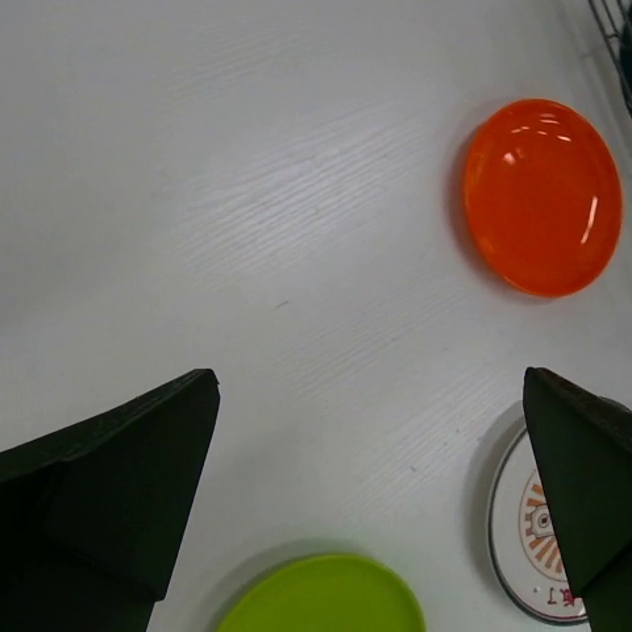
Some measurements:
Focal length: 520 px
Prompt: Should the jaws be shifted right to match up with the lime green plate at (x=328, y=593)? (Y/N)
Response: N

